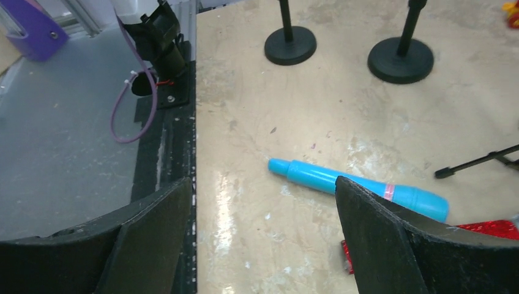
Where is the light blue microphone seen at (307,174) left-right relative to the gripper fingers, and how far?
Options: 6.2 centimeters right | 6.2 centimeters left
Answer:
6.2 centimeters right
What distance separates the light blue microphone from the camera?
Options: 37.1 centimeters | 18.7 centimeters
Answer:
37.1 centimeters
